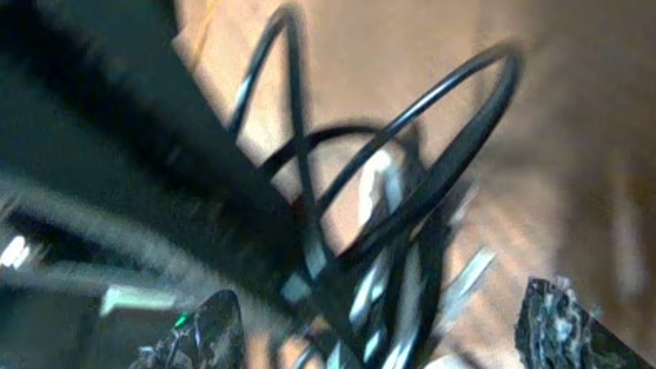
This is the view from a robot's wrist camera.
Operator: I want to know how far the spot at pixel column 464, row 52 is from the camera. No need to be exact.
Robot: The camera is 0.21 metres from the spot at pixel column 464, row 52.
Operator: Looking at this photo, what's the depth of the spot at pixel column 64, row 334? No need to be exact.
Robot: Somewhere near 0.39 metres.
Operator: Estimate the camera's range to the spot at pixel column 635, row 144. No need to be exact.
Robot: It's about 0.13 metres away.
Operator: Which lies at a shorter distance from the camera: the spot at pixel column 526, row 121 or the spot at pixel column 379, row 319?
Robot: It's the spot at pixel column 379, row 319.
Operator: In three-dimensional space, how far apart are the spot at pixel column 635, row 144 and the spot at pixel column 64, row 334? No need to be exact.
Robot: They're about 0.38 metres apart.
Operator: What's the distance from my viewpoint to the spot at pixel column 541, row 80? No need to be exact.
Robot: Roughly 0.17 metres from the viewpoint.
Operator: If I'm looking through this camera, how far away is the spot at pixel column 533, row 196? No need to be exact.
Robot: I'd estimate 0.16 metres.
